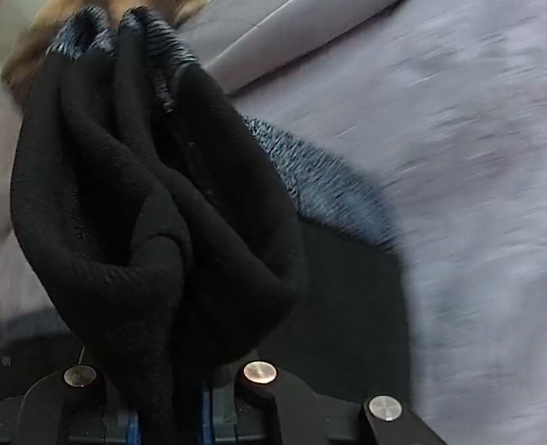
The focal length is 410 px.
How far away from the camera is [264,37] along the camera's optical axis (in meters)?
0.38

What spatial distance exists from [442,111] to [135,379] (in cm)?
29.8

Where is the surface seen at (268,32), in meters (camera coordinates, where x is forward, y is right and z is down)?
(0.377, 0.002, -0.184)

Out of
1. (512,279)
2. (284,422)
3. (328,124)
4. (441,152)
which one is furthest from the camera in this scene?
(328,124)

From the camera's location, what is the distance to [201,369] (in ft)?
0.27

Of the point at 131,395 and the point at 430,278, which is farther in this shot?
the point at 430,278

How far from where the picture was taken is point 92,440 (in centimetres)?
6.5

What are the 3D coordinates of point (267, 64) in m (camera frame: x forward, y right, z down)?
(0.381, -0.001, -0.151)

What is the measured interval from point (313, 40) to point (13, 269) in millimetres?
566

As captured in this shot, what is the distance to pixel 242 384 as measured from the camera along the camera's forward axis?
0.08m

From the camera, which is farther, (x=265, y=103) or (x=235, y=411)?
(x=265, y=103)

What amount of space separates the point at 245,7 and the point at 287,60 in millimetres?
144

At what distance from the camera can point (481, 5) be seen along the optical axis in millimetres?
294

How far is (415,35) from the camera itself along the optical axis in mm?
323

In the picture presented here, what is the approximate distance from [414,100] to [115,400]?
30.8cm

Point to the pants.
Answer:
(147,216)

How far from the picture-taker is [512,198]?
0.26 m

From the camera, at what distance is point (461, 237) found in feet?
0.90
